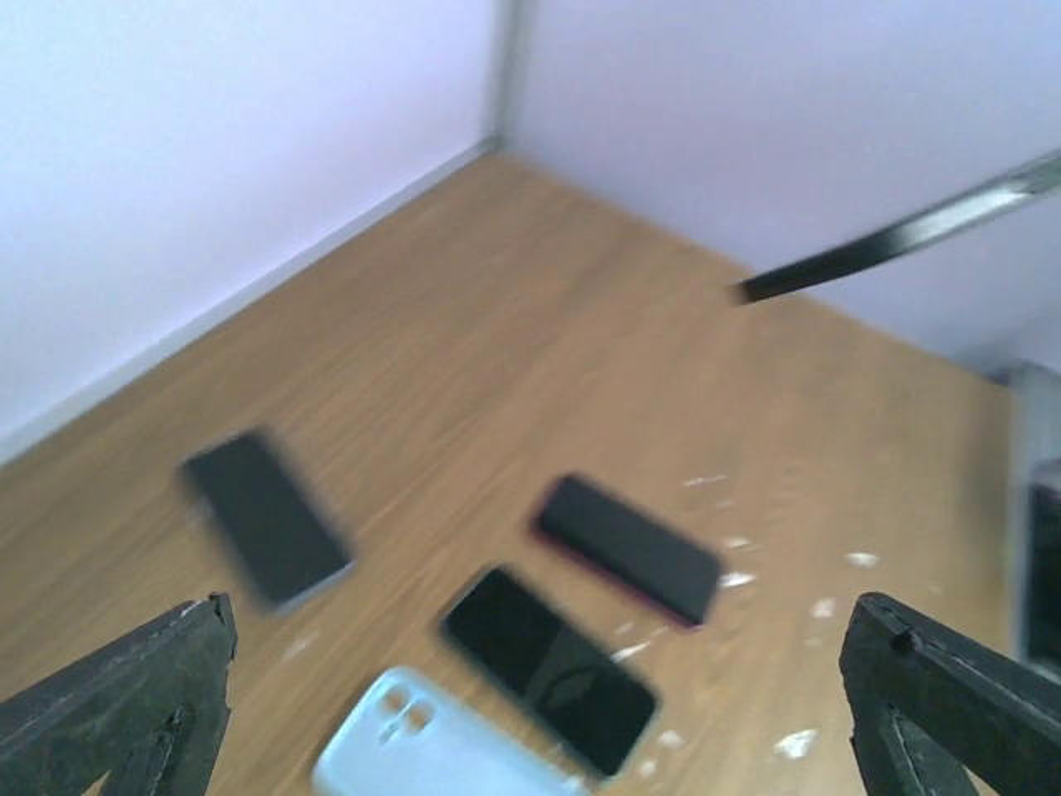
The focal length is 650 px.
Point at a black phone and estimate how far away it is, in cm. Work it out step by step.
Location: (277, 534)
Opposite edges: (227, 542), (303, 492)
Size in pixels = √((303 − 227)² + (542 − 492)²) = 91 px
Real size ≈ 6.1 cm
Depth = focal length × real size ÷ size in pixels = 650 × 6.1 ÷ 91 = 43.6 cm
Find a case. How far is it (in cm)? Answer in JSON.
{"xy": [406, 742], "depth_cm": 38.8}
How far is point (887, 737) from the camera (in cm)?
8.2
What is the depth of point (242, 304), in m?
0.611
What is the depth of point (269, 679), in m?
0.401
